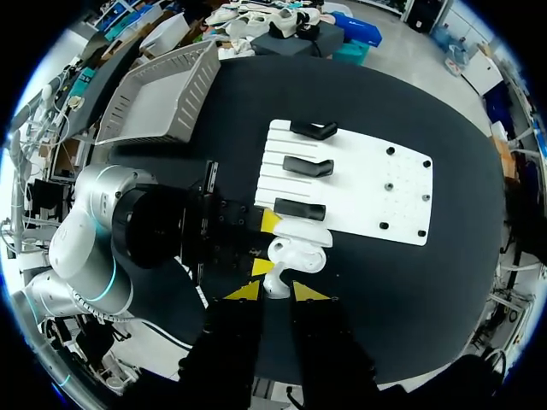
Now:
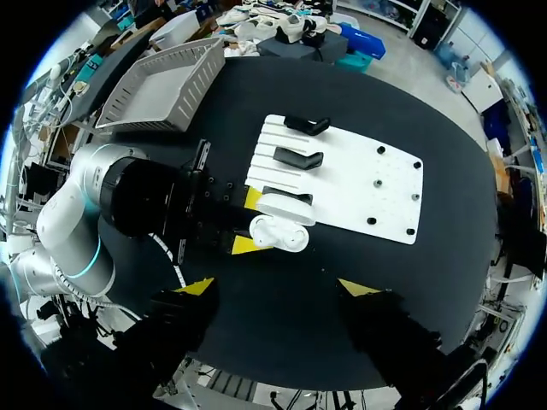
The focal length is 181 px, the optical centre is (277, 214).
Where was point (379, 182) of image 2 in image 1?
[390, 185]
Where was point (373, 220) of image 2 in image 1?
[386, 225]
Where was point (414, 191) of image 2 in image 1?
[424, 192]
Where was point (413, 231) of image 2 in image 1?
[424, 233]
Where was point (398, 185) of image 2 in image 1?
[409, 187]
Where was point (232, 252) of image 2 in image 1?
[252, 274]
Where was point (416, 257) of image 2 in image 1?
[428, 259]
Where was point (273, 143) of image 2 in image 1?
[281, 150]
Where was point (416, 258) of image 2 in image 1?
[428, 259]
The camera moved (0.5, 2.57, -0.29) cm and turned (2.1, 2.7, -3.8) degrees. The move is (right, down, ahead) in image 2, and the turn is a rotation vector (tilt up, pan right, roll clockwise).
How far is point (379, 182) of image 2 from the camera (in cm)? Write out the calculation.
Match in image 1: (390, 185)
Lens distortion: too large to triangulate
Depth by eye ≈ 24.3 cm
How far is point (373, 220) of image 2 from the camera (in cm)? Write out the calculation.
Match in image 1: (386, 225)
Lens distortion: too large to triangulate
Depth by eye ≈ 24.2 cm
